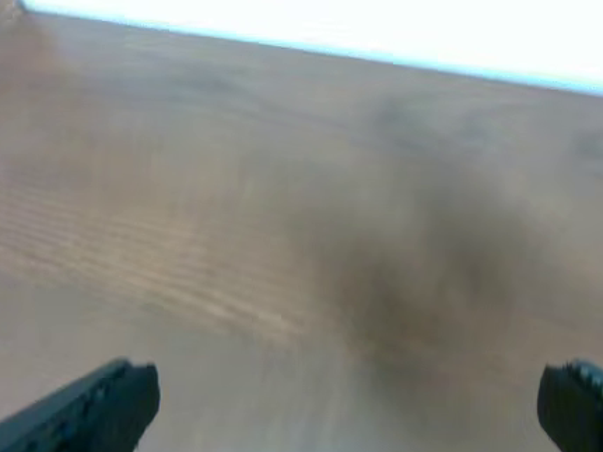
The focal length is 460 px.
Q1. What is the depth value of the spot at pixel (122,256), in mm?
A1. 414 millimetres

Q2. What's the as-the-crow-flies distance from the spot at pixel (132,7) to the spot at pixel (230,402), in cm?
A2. 51.4 centimetres

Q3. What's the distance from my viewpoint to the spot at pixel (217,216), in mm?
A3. 423 millimetres

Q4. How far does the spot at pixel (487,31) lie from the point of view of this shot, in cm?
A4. 46.0 centimetres

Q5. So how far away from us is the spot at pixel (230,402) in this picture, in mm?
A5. 336 millimetres

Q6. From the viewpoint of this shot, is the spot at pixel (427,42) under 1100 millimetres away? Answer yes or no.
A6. yes

